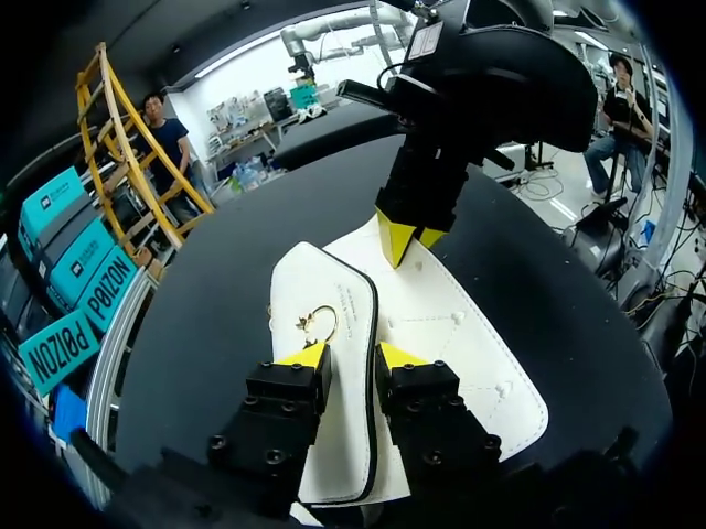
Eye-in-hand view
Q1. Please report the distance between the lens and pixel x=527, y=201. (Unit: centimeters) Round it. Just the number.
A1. 134

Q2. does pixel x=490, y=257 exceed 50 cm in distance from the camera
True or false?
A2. False

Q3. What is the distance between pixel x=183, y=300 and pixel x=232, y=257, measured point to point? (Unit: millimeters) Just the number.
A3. 125

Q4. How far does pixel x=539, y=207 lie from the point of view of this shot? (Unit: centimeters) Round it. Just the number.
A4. 126

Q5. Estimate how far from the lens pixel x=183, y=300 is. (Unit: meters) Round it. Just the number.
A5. 0.34

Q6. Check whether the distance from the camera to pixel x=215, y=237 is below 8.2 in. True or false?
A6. False

